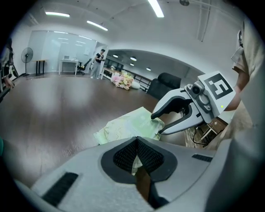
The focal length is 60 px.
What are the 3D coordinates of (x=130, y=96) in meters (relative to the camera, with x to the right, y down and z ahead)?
(-0.028, -0.073, 0.462)

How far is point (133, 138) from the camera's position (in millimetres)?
97

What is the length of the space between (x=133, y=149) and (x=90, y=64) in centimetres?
497.6

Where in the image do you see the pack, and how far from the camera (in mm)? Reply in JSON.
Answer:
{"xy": [126, 123], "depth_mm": 129}

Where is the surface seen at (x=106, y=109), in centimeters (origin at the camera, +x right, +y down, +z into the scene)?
(-10.7, 1.3, 22.5)

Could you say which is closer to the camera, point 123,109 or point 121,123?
point 121,123

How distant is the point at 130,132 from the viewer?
11.8cm

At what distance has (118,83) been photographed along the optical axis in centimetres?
53.6

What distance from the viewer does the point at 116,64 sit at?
4196 millimetres

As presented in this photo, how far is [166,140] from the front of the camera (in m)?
0.207

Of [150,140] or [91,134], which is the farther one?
[91,134]

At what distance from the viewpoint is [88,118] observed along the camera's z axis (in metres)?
0.156

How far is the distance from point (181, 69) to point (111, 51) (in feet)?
16.414

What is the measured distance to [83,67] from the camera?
2676 mm

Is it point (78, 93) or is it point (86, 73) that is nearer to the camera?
point (78, 93)

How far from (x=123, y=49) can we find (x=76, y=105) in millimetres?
4342

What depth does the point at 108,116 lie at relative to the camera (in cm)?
19.8

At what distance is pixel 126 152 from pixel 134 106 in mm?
290
